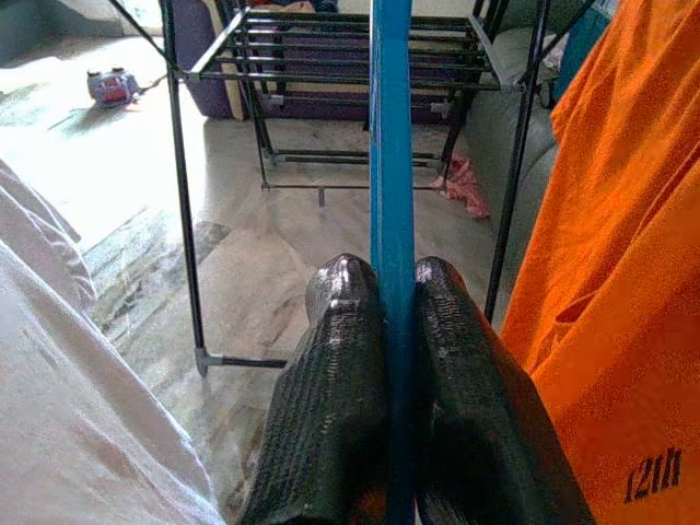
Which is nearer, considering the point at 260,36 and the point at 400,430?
the point at 400,430

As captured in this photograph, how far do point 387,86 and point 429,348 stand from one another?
0.064 metres

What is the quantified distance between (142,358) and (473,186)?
3.149 feet

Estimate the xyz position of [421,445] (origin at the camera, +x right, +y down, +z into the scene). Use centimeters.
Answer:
(1.1, 2.8, 6.5)

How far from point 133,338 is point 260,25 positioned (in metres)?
0.731

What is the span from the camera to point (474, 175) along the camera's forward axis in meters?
1.261

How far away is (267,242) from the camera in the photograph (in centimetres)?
118.9

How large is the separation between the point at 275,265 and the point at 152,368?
0.372 metres

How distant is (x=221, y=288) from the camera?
3.528 ft

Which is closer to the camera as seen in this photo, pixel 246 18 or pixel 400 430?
pixel 400 430

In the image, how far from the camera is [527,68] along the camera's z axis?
0.654m

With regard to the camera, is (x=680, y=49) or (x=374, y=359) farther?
(x=680, y=49)

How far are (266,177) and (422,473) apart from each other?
1.390 m

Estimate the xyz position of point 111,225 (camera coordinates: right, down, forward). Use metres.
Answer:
(-0.666, -0.084, 1.230)

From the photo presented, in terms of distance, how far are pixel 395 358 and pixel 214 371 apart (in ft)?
2.969

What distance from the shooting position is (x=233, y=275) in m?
1.105

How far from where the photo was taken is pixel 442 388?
6.0 cm

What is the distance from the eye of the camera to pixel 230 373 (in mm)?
904

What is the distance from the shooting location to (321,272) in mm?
86

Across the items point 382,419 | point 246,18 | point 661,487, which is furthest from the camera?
point 246,18

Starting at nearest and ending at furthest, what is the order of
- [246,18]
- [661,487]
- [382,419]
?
[382,419]
[661,487]
[246,18]

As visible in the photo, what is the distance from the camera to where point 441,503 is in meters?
0.061

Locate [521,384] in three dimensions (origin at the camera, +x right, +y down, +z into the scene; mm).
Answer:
(24, 18, 61)
